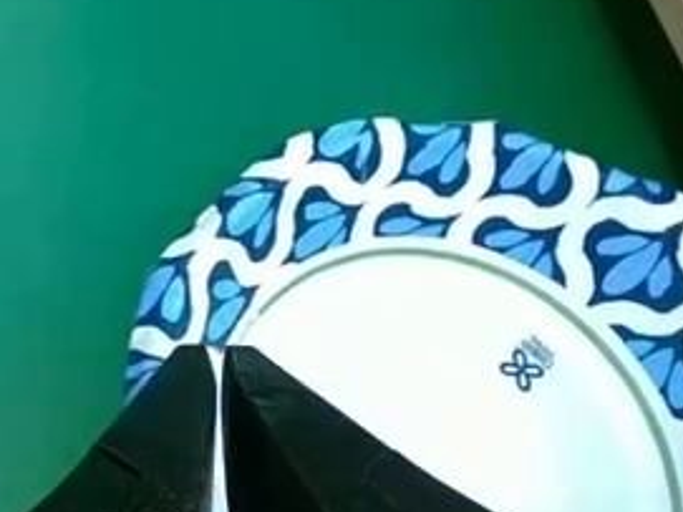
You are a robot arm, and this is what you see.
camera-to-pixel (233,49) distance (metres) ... 0.296
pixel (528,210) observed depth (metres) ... 0.253
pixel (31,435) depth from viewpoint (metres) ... 0.217
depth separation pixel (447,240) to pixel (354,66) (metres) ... 0.043
